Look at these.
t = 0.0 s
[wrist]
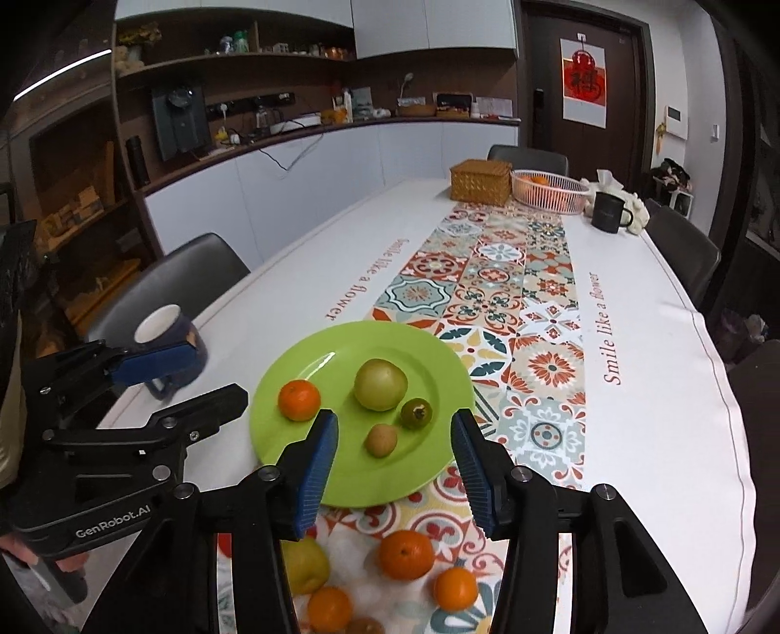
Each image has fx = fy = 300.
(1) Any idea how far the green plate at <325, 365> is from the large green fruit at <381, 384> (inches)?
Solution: about 3.9 in
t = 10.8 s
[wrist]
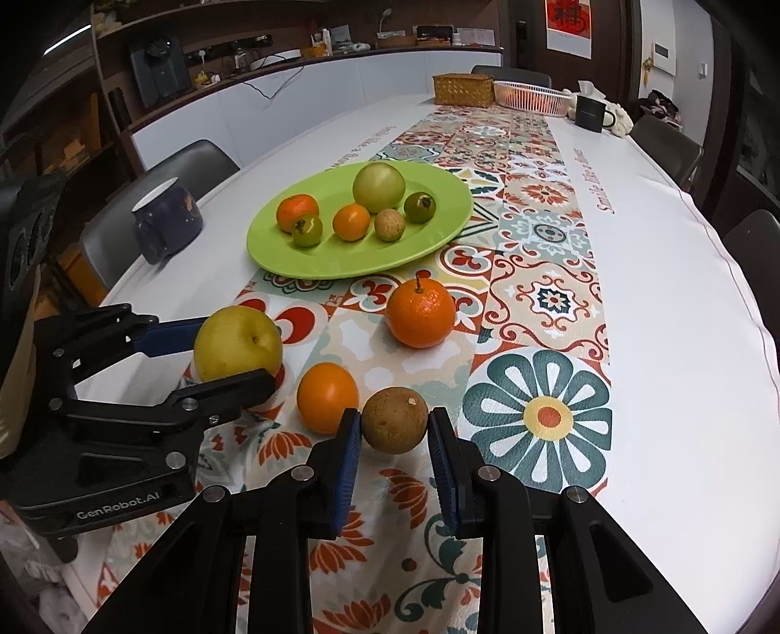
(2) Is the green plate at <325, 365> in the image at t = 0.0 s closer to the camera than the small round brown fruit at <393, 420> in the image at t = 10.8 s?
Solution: no
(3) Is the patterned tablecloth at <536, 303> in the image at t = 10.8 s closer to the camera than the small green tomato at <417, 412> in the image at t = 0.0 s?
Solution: yes
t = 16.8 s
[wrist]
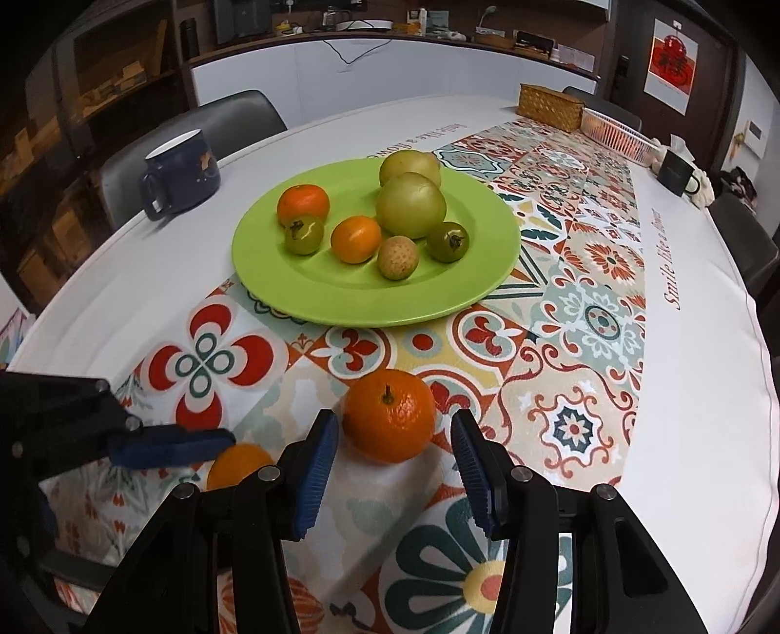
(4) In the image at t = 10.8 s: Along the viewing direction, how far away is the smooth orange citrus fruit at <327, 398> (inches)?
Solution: about 5.5 in
